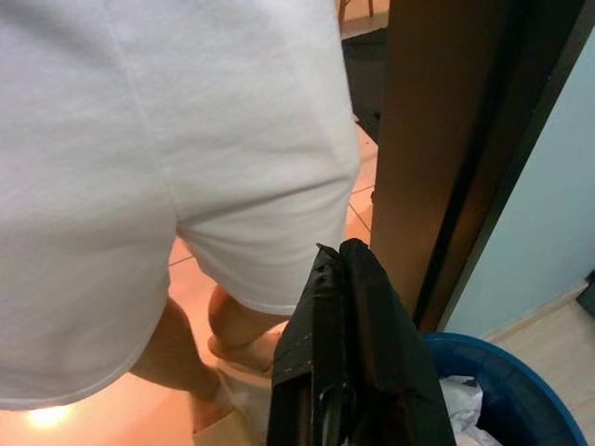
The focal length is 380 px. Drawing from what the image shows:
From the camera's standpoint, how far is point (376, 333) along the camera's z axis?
6.8cm

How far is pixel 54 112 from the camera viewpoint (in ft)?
0.476

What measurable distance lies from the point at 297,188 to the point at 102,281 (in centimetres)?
13.0

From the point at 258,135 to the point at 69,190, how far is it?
94mm

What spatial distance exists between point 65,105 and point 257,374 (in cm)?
76.7

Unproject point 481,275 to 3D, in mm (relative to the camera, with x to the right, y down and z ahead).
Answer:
(246, 75, 517)

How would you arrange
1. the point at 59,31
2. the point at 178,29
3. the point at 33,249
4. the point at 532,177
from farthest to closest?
the point at 532,177 > the point at 33,249 > the point at 178,29 > the point at 59,31

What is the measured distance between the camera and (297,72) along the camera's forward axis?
19.5 cm

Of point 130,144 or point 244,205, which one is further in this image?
point 244,205

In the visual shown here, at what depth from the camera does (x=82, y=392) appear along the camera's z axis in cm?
29.0

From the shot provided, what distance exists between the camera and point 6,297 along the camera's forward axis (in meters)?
0.189

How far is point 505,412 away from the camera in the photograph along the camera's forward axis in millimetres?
575

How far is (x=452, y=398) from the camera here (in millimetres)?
599

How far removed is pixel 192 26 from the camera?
153 millimetres

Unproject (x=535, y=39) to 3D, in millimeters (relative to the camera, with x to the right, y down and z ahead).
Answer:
(165, -128, 266)

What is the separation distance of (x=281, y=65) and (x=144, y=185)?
0.294ft

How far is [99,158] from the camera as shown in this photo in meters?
0.165

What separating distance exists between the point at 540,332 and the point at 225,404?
0.696 metres

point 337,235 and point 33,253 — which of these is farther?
point 337,235

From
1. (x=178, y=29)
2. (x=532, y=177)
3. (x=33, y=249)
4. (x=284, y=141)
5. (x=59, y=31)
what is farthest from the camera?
(x=532, y=177)

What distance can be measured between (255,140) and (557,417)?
0.542m

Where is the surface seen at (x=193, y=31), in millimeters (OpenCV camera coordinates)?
(-44, -78, 154)

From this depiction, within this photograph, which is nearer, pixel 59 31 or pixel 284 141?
pixel 59 31
